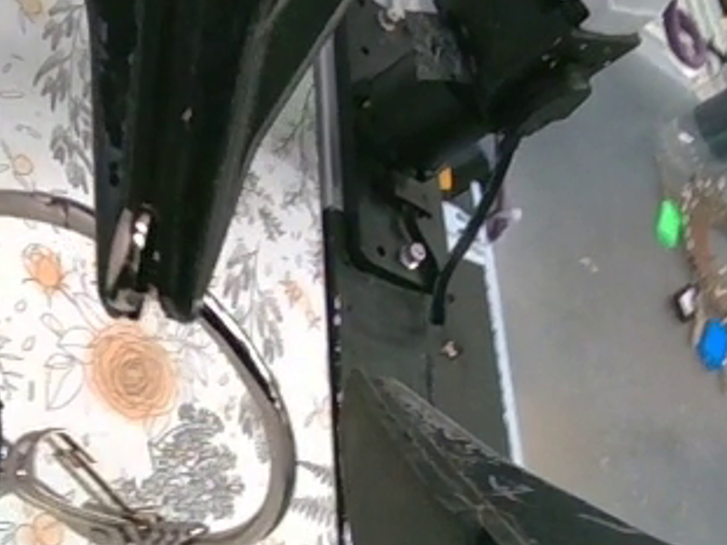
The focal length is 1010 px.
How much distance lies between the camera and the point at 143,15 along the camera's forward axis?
0.121 meters

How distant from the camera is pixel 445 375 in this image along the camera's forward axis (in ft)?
1.769

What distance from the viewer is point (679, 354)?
74.0cm

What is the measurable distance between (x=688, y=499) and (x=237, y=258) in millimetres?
355

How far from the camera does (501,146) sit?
0.553 metres

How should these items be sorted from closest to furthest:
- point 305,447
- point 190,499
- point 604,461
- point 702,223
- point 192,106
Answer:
point 192,106 → point 190,499 → point 305,447 → point 604,461 → point 702,223

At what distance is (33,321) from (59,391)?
29mm

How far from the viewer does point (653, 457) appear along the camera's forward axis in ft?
2.156

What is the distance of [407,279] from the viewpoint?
545 millimetres

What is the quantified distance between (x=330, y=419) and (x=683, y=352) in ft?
1.180

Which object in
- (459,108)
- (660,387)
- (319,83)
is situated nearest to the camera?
(459,108)

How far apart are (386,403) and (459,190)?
1.661 feet

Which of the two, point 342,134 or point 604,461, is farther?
point 604,461

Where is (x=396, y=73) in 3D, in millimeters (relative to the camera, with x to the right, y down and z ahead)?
(15, -108, 558)

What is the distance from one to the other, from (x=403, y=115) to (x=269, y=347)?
6.42 inches

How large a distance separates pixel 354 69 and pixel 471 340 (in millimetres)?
168

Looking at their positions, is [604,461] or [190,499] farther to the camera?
[604,461]

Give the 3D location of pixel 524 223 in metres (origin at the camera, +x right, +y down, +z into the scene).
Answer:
(0.099, -0.031, 0.669)

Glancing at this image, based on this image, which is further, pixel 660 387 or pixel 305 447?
pixel 660 387

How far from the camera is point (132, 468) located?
1.249 ft

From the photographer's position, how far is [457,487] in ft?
0.328

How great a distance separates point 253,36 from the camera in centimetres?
12.4

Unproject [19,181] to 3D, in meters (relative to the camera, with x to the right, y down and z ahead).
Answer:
(-0.142, -0.038, 0.398)
